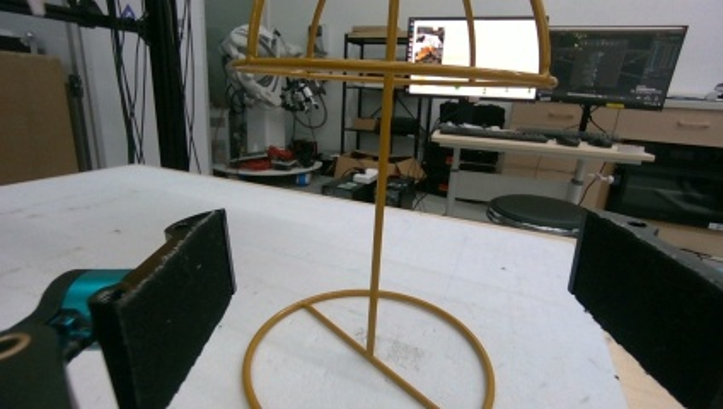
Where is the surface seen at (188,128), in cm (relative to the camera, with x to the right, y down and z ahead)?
(-68.5, -30.0, 146.8)

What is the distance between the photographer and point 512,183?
1.827m

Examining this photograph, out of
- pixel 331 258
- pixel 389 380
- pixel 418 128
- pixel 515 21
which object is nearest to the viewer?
pixel 389 380

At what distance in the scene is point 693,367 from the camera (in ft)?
0.207

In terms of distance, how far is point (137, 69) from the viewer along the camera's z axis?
60.53 inches

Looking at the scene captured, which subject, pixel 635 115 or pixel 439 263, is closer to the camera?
pixel 439 263

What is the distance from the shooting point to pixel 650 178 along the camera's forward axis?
2.126m

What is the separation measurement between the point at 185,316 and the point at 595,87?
1.932 m

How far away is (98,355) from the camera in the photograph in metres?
0.236

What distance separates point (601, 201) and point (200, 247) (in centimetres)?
266.8

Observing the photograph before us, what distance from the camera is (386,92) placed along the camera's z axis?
195 millimetres

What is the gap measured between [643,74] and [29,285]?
1.961m

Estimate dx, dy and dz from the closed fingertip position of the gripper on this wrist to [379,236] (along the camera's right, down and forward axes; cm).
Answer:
(0.2, 1.2, 10.3)

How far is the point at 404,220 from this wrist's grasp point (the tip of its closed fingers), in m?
0.401

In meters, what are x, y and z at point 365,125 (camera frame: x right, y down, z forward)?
(0.043, -0.703, 3.309)

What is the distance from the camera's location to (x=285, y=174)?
3.034m

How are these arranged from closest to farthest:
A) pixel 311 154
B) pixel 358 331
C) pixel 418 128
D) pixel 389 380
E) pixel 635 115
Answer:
pixel 389 380 < pixel 358 331 < pixel 635 115 < pixel 418 128 < pixel 311 154

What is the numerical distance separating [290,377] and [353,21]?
3559 mm

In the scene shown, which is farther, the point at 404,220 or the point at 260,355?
the point at 404,220

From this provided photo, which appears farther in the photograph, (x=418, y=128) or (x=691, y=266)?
(x=418, y=128)

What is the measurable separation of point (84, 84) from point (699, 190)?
10.726 ft

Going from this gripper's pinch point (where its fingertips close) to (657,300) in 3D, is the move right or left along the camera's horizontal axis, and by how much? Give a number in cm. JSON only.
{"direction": "right", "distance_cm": 4.8}

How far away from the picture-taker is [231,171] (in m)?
2.971

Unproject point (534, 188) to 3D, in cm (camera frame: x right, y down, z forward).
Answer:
(84.2, -7.6, 179.2)

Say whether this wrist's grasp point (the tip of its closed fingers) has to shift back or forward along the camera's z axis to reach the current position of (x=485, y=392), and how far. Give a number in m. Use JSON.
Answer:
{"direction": "forward", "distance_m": 0.108}

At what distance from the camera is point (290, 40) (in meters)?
3.506

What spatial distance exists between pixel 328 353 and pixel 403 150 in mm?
3162
